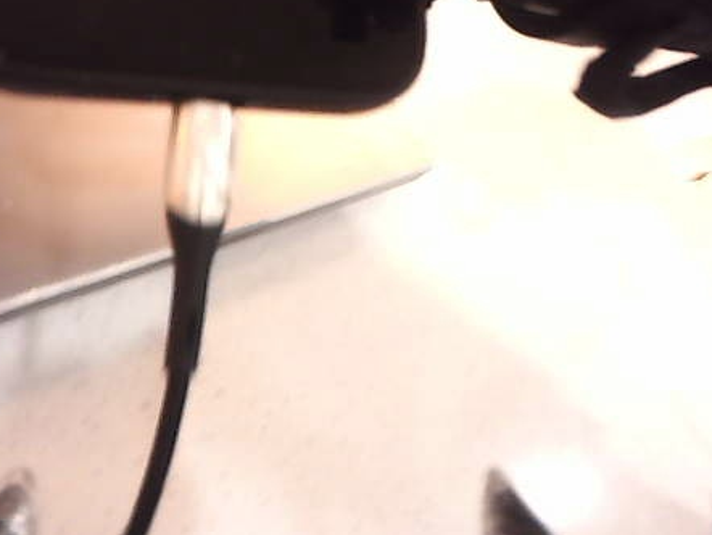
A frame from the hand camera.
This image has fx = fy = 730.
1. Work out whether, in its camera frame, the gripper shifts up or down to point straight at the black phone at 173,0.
Up
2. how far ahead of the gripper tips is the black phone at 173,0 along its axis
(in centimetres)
Roughly 4.3 cm
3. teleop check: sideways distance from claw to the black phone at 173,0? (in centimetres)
1.3 cm to the left
